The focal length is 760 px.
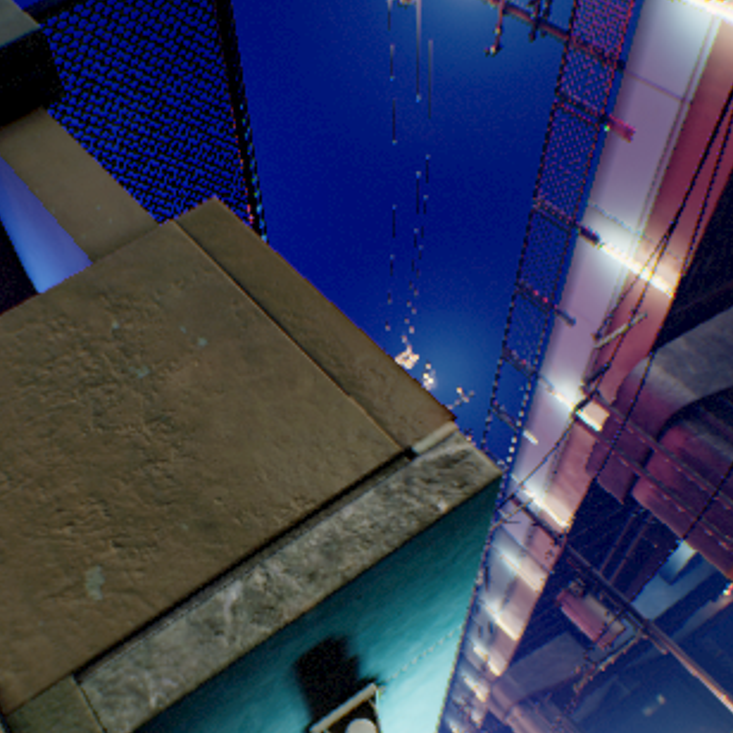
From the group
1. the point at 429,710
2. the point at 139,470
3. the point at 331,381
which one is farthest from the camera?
the point at 429,710

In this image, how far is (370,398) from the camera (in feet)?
6.07

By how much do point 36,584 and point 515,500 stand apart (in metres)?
20.5

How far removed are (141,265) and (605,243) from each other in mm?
16765

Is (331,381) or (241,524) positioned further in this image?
(331,381)

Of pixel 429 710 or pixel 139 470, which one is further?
pixel 429 710

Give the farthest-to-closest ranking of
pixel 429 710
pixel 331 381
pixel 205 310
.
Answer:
pixel 429 710 > pixel 205 310 > pixel 331 381

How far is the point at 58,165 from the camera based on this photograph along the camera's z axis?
276 centimetres

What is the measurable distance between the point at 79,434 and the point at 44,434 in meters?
0.09

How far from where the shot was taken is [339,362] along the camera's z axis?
1925 millimetres

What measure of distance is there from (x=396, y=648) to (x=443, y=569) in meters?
0.37

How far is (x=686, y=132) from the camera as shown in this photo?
15.2 m

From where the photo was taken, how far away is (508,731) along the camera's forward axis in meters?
50.9

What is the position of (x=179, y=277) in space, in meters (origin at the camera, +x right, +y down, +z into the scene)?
(-0.53, -0.24, 2.13)

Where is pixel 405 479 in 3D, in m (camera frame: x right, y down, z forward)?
(0.08, 0.26, 1.70)

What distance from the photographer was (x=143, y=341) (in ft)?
6.51

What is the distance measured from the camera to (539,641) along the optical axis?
3587cm

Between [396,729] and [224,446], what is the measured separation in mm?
1739

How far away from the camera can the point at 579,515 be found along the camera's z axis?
2452 cm

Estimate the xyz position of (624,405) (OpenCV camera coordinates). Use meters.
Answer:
(5.71, 1.07, 18.47)

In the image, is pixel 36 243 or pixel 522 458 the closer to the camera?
pixel 36 243

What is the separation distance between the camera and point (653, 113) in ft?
51.0

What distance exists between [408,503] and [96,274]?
1131 mm
